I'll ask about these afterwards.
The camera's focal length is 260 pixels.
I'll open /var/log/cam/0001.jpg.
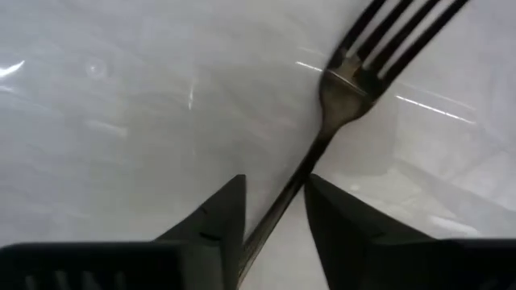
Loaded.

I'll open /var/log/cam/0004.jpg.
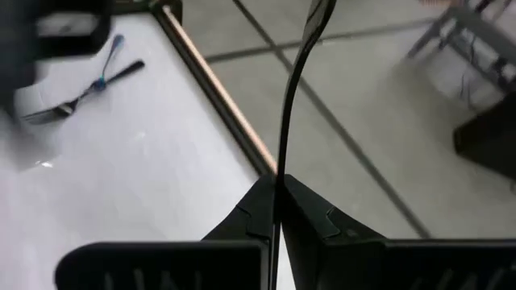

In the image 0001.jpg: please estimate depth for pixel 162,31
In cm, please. 8.7cm
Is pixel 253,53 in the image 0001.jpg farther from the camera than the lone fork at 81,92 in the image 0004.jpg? no
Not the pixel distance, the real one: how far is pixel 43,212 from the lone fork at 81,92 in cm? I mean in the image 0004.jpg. 19.4cm
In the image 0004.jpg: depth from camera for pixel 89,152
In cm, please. 37.3cm
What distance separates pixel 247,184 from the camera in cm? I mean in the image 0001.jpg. 10.5cm
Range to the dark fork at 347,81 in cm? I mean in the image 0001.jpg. 9.3cm
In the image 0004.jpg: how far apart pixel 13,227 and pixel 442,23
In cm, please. 292.8cm
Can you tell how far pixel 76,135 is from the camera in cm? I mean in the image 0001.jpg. 9.6cm
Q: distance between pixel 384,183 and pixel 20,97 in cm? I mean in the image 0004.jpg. 166.9cm
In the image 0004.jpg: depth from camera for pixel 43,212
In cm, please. 31.9cm
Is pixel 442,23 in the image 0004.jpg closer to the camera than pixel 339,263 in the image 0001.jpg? no
